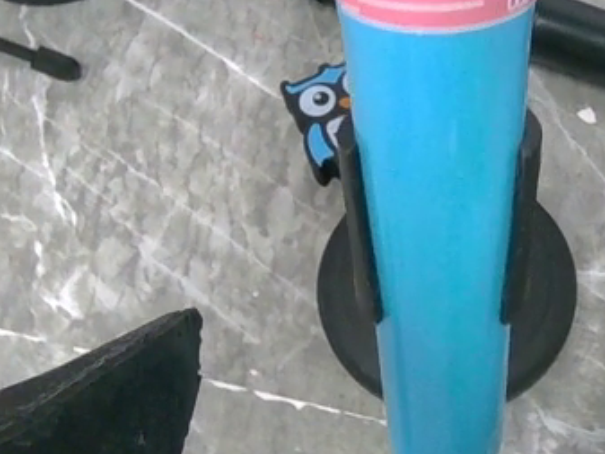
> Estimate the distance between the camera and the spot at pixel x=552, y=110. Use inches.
The spot at pixel x=552, y=110 appears at a camera distance of 14.9 inches.
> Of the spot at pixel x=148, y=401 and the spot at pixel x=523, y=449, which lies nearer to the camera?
Of the spot at pixel x=148, y=401 and the spot at pixel x=523, y=449, the one in front from the camera's view is the spot at pixel x=148, y=401.
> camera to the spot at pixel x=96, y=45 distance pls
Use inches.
The distance from the camera to the spot at pixel x=96, y=45 is 17.4 inches.
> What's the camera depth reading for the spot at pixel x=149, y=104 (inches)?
The distance from the camera to the spot at pixel x=149, y=104 is 16.5 inches.
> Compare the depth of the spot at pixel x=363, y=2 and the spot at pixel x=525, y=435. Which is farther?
Checking the spot at pixel x=363, y=2 against the spot at pixel x=525, y=435, the farther from the camera turns out to be the spot at pixel x=525, y=435.
